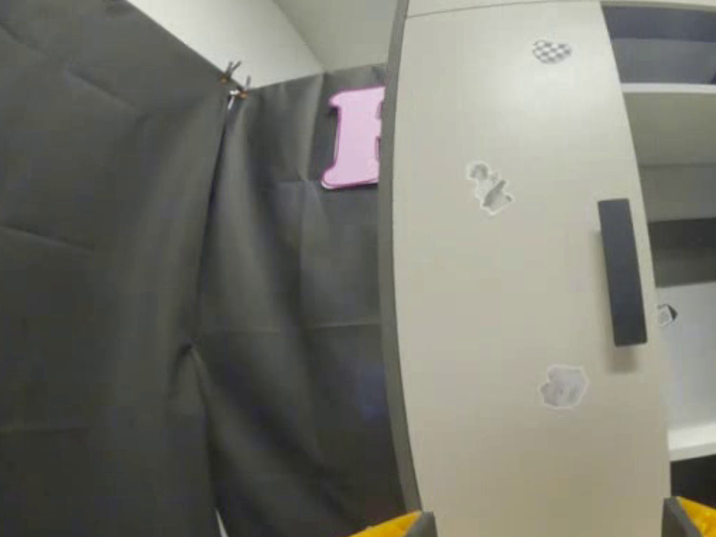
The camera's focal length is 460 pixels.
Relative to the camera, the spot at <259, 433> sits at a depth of 108 cm.
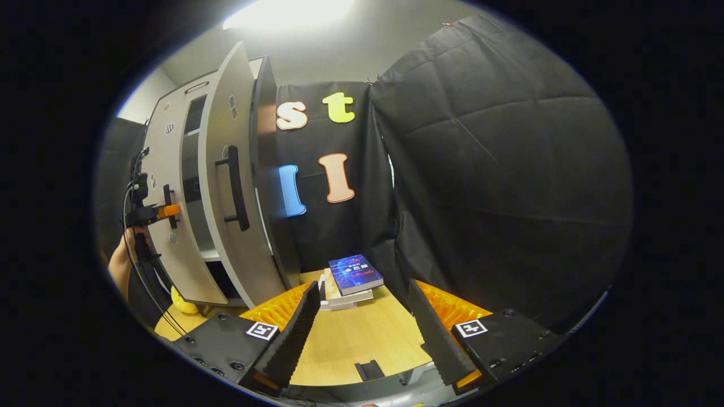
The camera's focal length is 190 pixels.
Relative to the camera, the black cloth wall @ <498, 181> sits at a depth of 42 cm.
